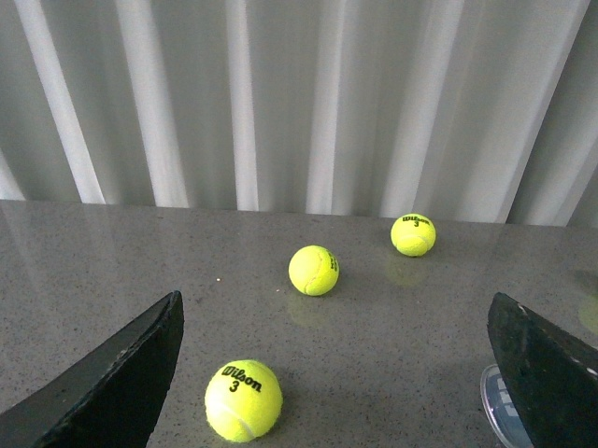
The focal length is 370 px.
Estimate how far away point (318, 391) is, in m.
0.383
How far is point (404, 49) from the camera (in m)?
0.566
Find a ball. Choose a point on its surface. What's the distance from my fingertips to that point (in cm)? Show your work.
Where the fingertips would meet: at (331, 307), depth ≈ 10.2 cm
Ball: at (244, 394), depth ≈ 31.2 cm
Ahead = object depth - fingertip depth = 31.2 - 10.2 = 21.0 cm
Right of the fingertips ≈ -5.4 cm
Down from the fingertips ≈ 11.7 cm
Total distance = √(ahead² + right² + down²) = √(21.0² + (-5.4)² + 11.7²) = 24.6 cm
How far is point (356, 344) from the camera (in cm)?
43.9
